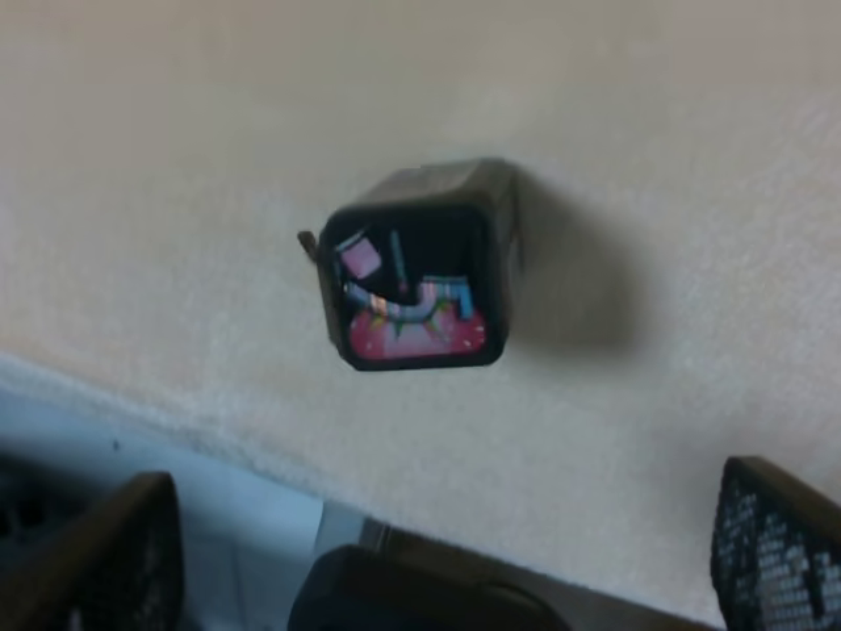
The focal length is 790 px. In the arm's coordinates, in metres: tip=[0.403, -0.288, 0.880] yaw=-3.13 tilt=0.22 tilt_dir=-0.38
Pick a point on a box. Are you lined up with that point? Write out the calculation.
Box: at (418, 281)
Where the gripper would land: (498, 354)
Offset right in the picture: about -0.020 m
Offset up in the picture: about 0.017 m
Picture right, in the arm's axes = (cos(yaw), sin(yaw)) = (cos(-3.13), sin(-3.13)) = (-1.000, -0.012)
Picture up, in the arm's axes = (-sin(yaw), cos(yaw)) = (0.012, -1.000)
Move = offset right * picture right + offset up * picture up = -0.020 * (-1.000, -0.012) + 0.017 * (0.012, -1.000) = (0.020, -0.017) m
Target = tip + move = (0.403, -0.288) + (0.020, -0.017) = (0.423, -0.305) m
Distance to move = sqrt(0.020^2 + (-0.017)^2) = 0.026 m
Lined up (within 0.02 m)? 0.026 >= 0.02, so no
